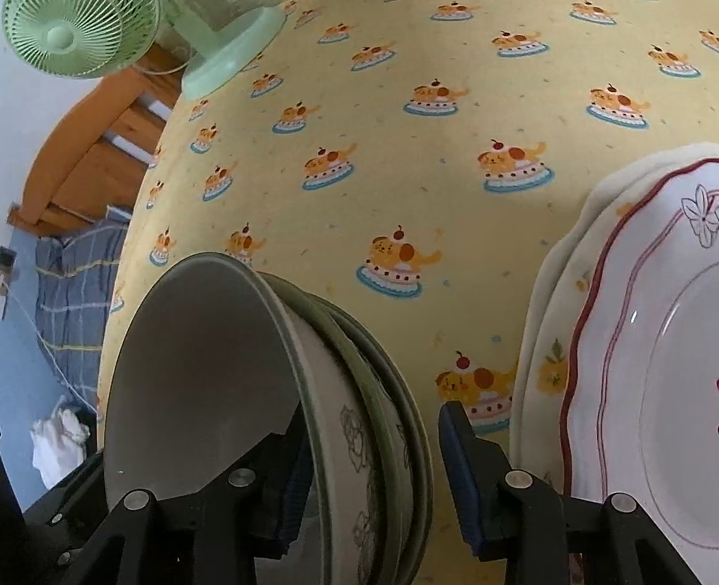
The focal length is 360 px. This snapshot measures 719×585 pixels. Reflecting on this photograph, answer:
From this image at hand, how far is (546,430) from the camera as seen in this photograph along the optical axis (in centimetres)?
9.1

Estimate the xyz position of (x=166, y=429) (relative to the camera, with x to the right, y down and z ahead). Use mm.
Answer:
(-80, 54, 124)

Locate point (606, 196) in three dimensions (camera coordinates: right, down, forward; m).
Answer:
(0.091, -0.038, 0.107)

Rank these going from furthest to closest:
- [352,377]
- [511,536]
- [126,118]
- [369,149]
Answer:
[126,118]
[369,149]
[352,377]
[511,536]

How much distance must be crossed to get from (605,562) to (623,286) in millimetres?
75

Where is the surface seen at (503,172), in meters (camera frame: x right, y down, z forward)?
(0.073, -0.063, 0.168)

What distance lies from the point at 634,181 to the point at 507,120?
94 mm

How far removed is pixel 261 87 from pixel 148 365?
296mm

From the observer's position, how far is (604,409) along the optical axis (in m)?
0.080

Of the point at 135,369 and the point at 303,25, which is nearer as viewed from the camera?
the point at 135,369

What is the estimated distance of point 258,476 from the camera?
7.5cm

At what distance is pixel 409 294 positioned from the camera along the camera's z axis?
0.172m

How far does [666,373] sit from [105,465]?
0.215m

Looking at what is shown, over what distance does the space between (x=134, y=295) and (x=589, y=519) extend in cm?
36.3

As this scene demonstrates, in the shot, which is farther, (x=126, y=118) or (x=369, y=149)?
(x=126, y=118)

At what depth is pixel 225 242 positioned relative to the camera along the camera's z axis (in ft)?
0.817

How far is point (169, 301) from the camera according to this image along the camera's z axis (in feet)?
0.358

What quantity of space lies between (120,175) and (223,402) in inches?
34.68

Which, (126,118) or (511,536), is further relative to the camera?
(126,118)

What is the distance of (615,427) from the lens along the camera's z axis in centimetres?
8.0

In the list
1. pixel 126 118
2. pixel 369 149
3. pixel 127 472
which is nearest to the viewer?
pixel 127 472

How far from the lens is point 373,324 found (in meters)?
0.177

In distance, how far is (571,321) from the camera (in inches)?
3.82
